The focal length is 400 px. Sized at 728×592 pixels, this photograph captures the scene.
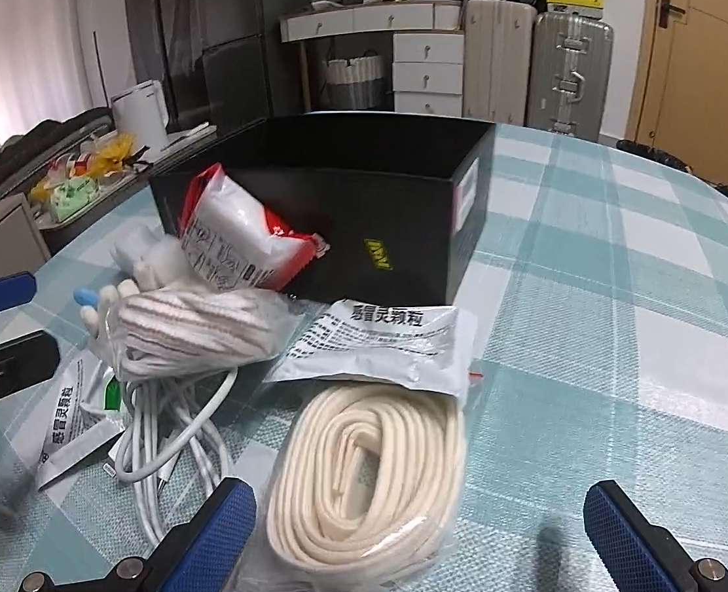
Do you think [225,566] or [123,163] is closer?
[225,566]

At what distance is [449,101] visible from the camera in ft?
5.820

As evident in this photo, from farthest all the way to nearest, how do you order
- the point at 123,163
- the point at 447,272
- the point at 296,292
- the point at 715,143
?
the point at 715,143 → the point at 123,163 → the point at 296,292 → the point at 447,272

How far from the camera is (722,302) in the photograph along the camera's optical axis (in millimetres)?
196

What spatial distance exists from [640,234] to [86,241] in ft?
1.682

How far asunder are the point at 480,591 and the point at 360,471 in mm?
55

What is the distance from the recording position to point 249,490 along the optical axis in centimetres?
10.1

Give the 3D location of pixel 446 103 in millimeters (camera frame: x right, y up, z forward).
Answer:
(361, 958, 1787)

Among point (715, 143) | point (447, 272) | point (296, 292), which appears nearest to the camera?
point (447, 272)

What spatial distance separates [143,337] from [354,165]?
210 millimetres

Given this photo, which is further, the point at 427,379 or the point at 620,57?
the point at 620,57

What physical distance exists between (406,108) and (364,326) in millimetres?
1994

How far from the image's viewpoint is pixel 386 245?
0.167 m

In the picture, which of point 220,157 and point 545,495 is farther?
point 220,157

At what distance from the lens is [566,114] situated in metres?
1.520

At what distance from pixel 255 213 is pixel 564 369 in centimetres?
15.2

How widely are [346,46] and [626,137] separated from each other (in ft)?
5.548

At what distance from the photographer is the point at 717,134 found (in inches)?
57.93

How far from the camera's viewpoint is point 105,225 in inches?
14.45

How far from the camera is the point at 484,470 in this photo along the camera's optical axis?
5.14 inches

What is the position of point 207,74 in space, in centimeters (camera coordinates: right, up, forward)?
(-102.9, 145.3, 216.8)

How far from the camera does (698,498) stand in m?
0.102

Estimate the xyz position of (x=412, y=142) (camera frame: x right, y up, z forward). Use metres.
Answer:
(0.029, 0.103, 0.252)
